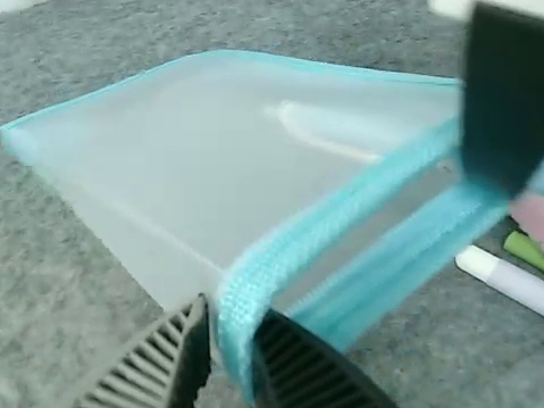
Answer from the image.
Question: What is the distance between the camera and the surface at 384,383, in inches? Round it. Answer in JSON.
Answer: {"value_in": 7}

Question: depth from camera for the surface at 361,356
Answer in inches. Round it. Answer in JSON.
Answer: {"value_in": 8}

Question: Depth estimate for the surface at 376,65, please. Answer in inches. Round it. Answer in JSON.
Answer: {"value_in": 12}

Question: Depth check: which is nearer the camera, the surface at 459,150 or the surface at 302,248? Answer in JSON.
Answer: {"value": "surface at 302,248"}

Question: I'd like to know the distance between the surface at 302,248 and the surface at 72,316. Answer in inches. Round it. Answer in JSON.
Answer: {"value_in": 6}

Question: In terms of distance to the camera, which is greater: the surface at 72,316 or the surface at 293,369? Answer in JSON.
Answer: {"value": "surface at 72,316"}

